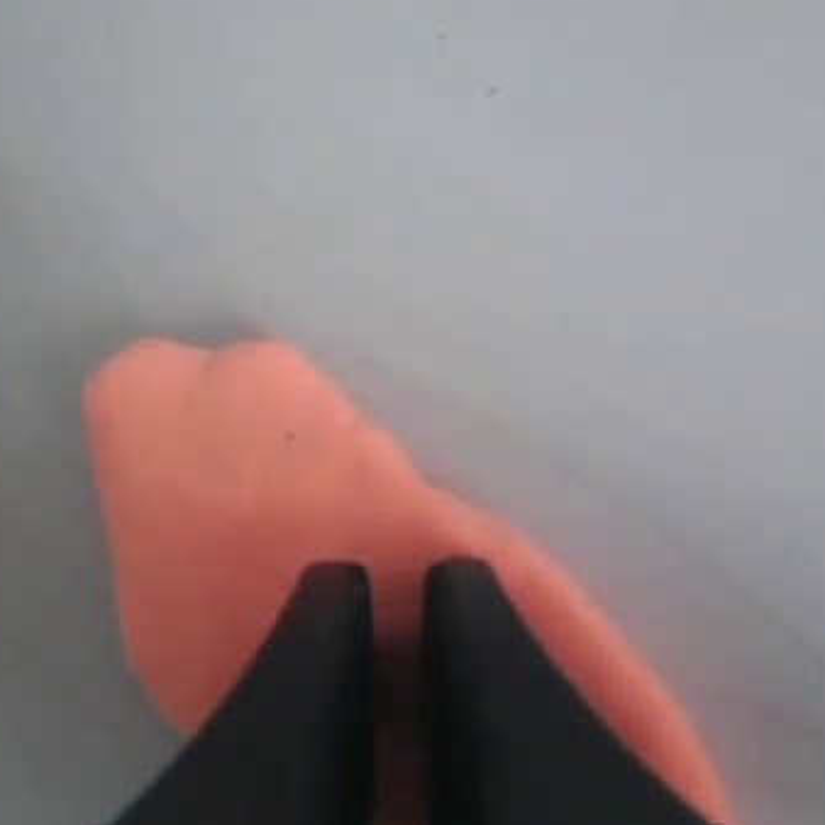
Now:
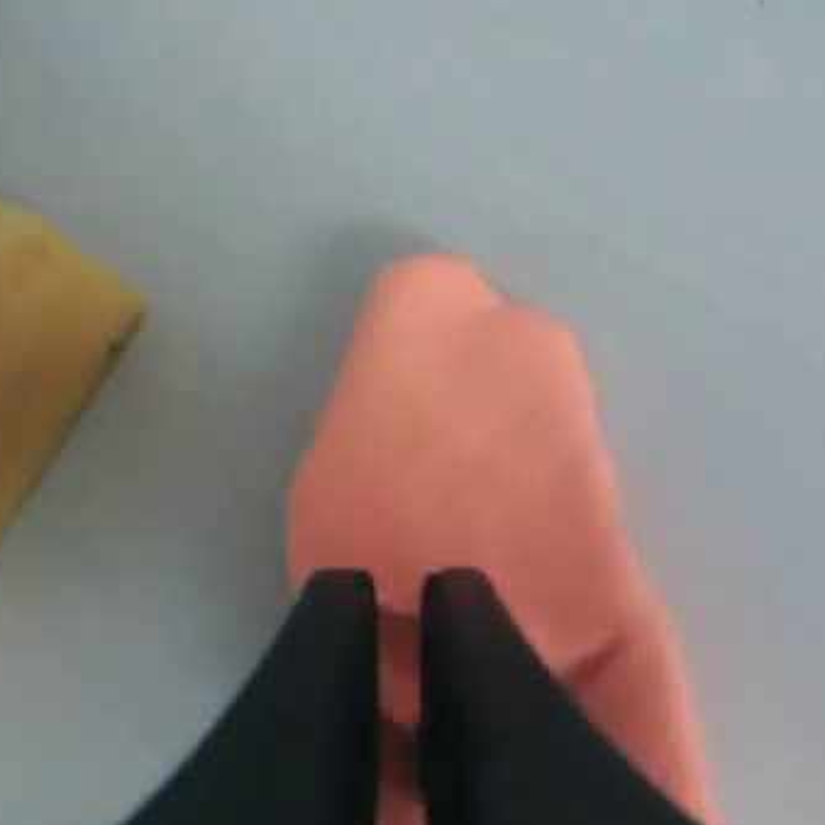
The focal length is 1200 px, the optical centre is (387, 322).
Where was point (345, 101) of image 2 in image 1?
[107, 220]
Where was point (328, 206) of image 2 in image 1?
[90, 327]
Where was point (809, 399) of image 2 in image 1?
[554, 480]
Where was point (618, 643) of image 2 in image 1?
hidden
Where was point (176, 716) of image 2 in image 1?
out of view
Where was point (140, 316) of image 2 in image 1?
out of view
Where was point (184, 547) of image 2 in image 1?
out of view
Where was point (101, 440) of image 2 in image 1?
out of view
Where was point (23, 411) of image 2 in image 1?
out of view
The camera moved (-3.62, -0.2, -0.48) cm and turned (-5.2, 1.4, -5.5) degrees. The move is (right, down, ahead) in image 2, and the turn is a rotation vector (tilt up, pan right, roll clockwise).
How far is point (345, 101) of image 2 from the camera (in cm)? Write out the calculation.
Same point in image 1: (107, 220)
Lens distortion: small
Corrected for the turn = (107, 220) rotated by (5.2, -1.4, 5.5) degrees = (89, 80)
Parallax in x = 89 - 345 = -256 px
Pixels from centre = 89 - 387 = -298 px
Depth = (focal length * move right - pixels from centre * move ahead) / parallax = (1200 * (-3.62) - (-298) * (-0.48)) / (-256) = (-4344 - 143.04) / (-256) = -4487.04 / (-256) = 17.5 cm
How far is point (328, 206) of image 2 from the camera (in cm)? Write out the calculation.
Same point in image 1: (90, 327)
Lens distortion: small
Corrected for the turn = (90, 327) rotated by (5.2, -1.4, 5.5) degrees = (63, 187)
Parallax in x = 63 - 328 = -265 px
Pixels from centre = 63 - 387 = -324 px
Depth = (focal length * move right - pixels from centre * move ahead) / parallax = (1200 * (-3.62) - (-324) * (-0.48)) / (-265) = (-4344 - 155.52) / (-265) = -4499.52 / (-265) = 17.0 cm
